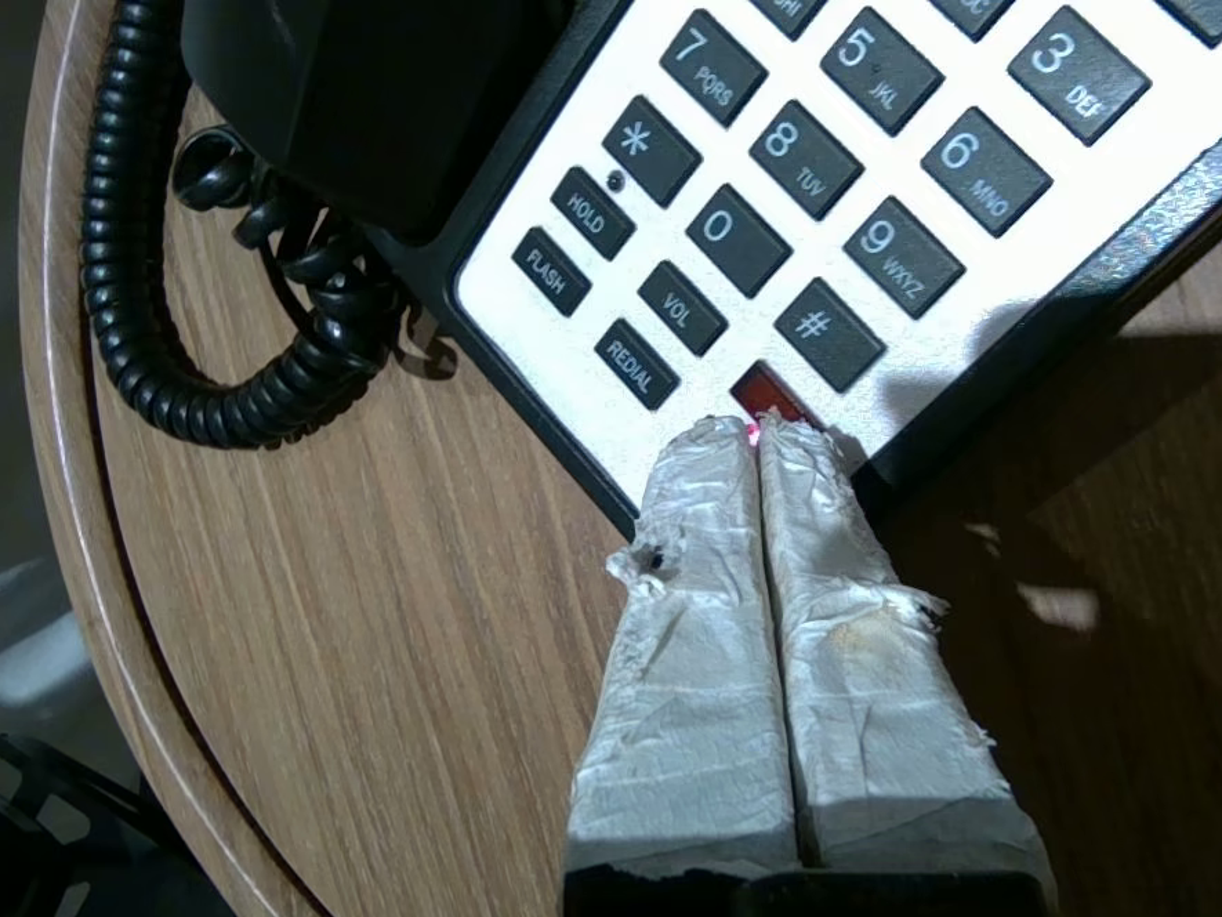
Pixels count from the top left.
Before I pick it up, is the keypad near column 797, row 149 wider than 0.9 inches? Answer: no
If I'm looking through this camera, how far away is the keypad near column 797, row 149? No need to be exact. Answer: 5 inches
